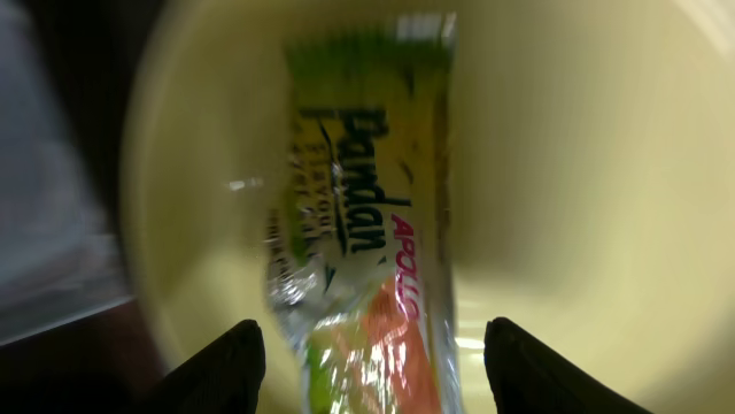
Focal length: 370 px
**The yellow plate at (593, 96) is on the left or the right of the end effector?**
right

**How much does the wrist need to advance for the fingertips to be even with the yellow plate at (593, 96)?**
3.0 centimeters

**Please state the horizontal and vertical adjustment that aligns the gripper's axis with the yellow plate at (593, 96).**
6.0 centimeters to the right, then 5.6 centimeters up

